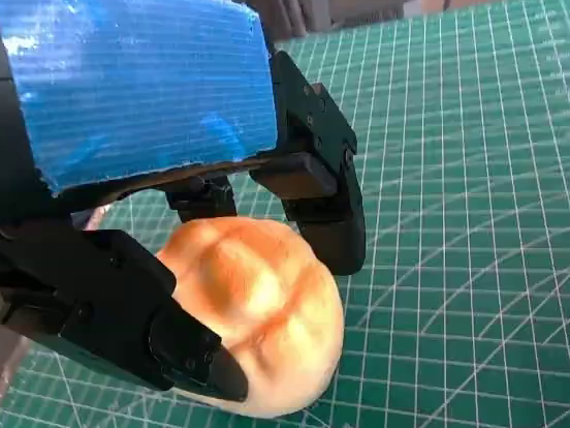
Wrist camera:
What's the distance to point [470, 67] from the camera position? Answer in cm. 24.2
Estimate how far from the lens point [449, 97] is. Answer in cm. 23.1
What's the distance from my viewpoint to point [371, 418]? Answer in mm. 141
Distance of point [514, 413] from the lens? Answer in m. 0.130
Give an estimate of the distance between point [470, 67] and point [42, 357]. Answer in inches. 11.2
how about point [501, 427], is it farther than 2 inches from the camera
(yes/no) yes
